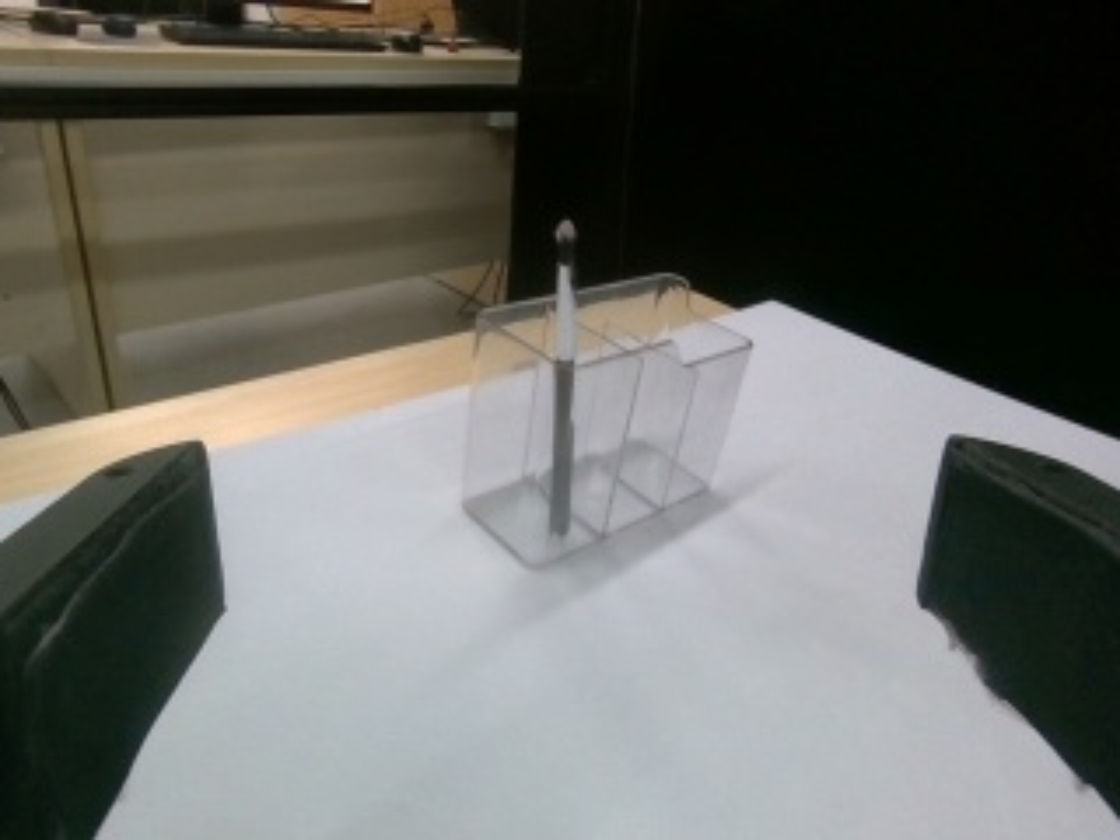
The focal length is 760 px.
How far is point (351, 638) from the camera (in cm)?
29.0
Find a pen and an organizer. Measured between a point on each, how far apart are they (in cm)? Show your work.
Pen: at (561, 460), depth ≈ 30.9 cm
Organizer: at (659, 358), depth ≈ 31.5 cm
Difference in the image plane ≈ 5.9 cm
Depth difference = 31.5 - 30.9 = 0.6 cm
Distance = √(difference in the image plane² + depth difference²) = √(5.9² + 0.6²) = 5.9 cm
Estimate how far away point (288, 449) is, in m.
0.40
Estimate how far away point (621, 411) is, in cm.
31.6
